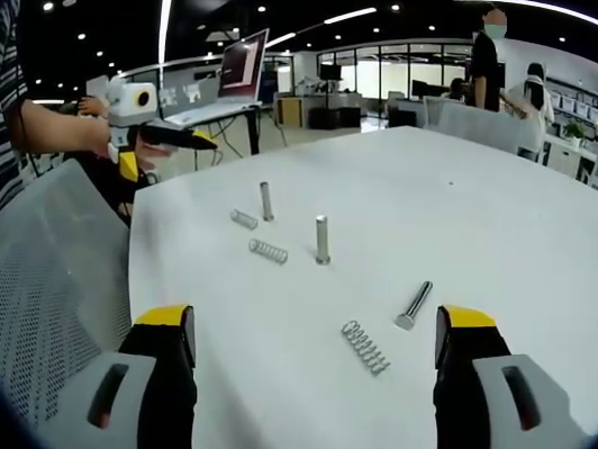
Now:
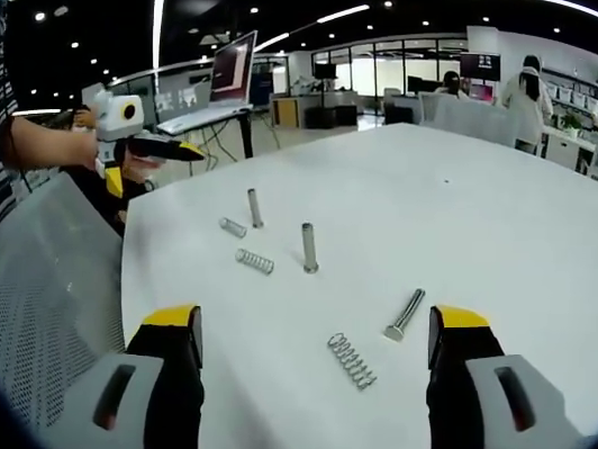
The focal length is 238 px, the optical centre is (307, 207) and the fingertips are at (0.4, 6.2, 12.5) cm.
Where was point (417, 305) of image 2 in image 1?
[426, 295]
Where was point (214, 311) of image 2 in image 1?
[224, 300]
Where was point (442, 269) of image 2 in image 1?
[448, 264]
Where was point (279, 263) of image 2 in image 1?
[292, 254]
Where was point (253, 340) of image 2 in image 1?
[267, 327]
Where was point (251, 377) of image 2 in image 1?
[264, 364]
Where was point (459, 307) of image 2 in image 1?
[466, 307]
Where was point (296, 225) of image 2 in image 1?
[309, 219]
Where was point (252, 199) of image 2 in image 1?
[264, 192]
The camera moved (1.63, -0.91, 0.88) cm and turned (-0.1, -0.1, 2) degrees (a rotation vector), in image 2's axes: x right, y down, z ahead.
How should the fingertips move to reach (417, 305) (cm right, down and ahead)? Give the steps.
Match in image 1: (426, 295)
Lens distortion: large, but it mostly cancels out here
Without the rotation = (426, 295) rotated by (0.1, 0.1, -2) degrees = (429, 290)
Parallax in y = 290 - 305 = -15 px
Pixels from centre = 290 - 207 = 83 px
Depth = (focal length * move down - pixels from centre * move ahead) / parallax = (238 * (-0.91) - 83 * 0.88) / (-15) = (-216.58 - 73.04) / (-15) = -289.62 / (-15) = 19.3 cm
Right of the camera ≈ 10.3 cm
Down from the camera ≈ 9.2 cm
Offset = (right, down, depth) - fingertips = (10.3, 9.2, 19.3) - (0.4, 6.2, 12.5) = (9.9, 3.0, 6.8) cm
If I closed now, would that point be between the fingertips? no
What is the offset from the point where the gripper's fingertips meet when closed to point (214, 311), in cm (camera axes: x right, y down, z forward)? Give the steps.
Match in image 1: (224, 300)
Lens distortion: too large to triangulate
Depth ≈ 21.4 cm
Right of the camera ≈ -9.6 cm
Down from the camera ≈ 10.6 cm
Offset = (right, down, depth) - fingertips = (-9.6, 10.6, 21.4) - (0.4, 6.2, 12.5) = (-10.0, 4.4, 8.9) cm
If I closed now, would that point be between the fingertips? no
